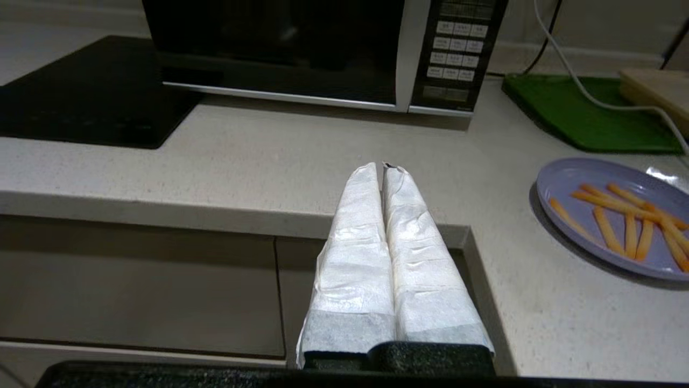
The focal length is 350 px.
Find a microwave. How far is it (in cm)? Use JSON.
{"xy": [391, 55], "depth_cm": 46.8}
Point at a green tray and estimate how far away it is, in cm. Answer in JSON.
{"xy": [599, 130], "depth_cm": 56.4}
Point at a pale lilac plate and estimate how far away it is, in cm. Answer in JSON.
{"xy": [568, 173], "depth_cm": 44.7}
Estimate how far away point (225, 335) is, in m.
0.56
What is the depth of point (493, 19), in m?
0.43
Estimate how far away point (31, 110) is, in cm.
51.7
